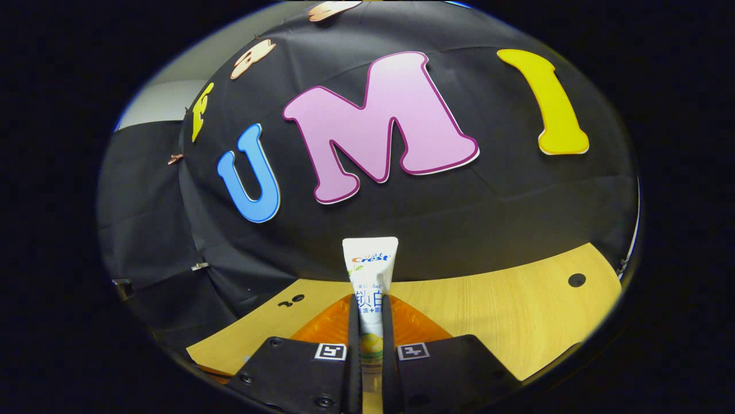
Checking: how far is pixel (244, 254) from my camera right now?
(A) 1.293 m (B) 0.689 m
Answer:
(B) 0.689 m
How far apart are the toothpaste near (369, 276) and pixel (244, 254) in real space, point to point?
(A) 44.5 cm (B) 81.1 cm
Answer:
(B) 81.1 cm
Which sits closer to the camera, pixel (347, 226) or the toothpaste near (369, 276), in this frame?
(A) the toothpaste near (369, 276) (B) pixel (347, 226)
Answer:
(A) the toothpaste near (369, 276)
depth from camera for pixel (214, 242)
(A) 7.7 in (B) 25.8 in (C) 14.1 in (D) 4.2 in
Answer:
(B) 25.8 in
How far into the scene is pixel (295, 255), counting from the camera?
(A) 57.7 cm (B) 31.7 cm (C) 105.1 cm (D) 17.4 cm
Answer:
(A) 57.7 cm
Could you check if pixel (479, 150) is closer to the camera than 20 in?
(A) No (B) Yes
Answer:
(B) Yes
